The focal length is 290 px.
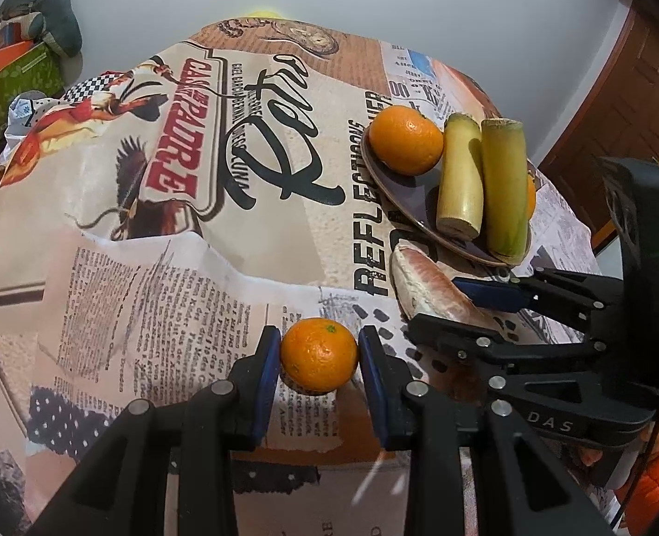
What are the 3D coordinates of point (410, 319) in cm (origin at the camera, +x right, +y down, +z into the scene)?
(4.9, 3.1, 16.6)

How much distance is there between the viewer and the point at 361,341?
4.40 inches

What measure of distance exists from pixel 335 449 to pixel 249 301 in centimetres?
8.8

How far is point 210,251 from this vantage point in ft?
0.469

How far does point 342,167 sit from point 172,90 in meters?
0.191

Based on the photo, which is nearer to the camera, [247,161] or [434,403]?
[434,403]

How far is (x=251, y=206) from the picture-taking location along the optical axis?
0.606ft

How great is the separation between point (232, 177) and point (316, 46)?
0.367 metres

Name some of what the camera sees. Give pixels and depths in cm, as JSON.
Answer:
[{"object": "printed newspaper-pattern tablecloth", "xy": [172, 222], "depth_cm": 14.4}]

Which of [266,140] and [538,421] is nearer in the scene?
[538,421]

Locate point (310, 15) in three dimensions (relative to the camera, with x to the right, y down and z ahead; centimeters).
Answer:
(-7.4, -106.5, 85.4)

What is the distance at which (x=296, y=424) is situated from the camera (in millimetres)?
114

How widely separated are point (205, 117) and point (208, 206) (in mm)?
112

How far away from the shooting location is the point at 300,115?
252mm

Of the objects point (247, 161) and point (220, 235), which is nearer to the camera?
point (220, 235)

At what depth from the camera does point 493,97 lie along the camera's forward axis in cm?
130.5

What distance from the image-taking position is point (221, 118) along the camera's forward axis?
0.762 feet

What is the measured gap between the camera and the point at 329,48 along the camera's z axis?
39.2 centimetres
